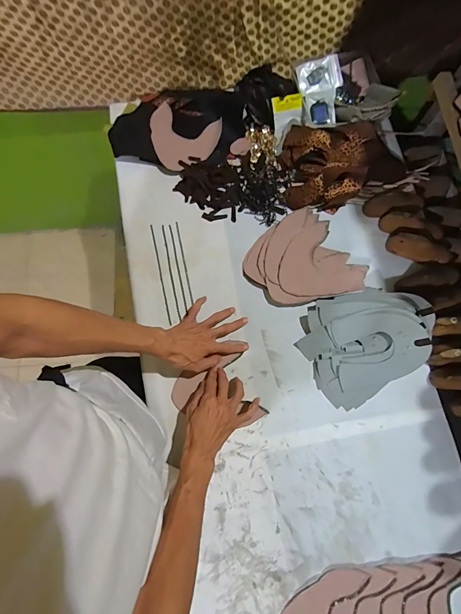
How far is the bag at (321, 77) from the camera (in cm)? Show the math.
Opposite edges: (296, 80), (341, 70)
Physical size ≈ 10.8 cm
Size in the image = sqrt((341 - 296)^2 + (80 - 70)^2) = 46 px
Focal length ≈ 320 px
Depth = focal length * physical size / size in the image = 320 * 10.8 / 46 = 75.1 cm
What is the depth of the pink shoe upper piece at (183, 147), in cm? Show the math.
Opposite edges: (150, 135), (220, 135)
Physical size ≈ 16.3 cm
Size in the image = 220 - 150 = 70 px
Depth = focal length * physical size / size in the image = 320 * 16.3 / 70 = 74.5 cm
